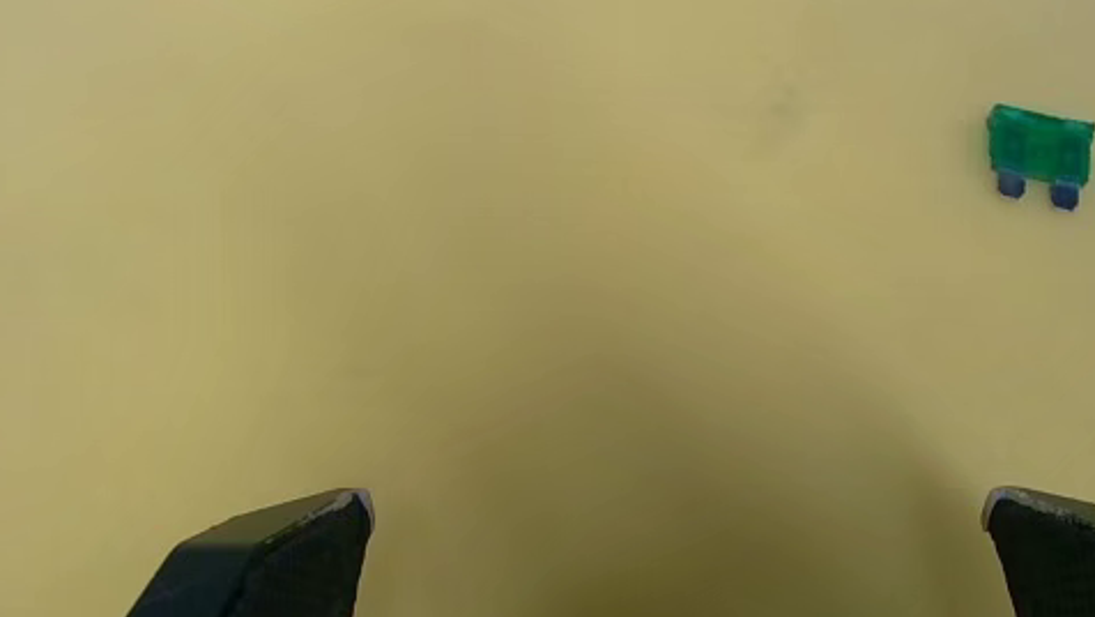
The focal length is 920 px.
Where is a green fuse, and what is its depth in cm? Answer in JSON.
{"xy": [1034, 146], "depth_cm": 15.8}
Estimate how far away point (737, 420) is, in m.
0.129
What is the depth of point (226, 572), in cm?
7.0
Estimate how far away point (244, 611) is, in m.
0.069
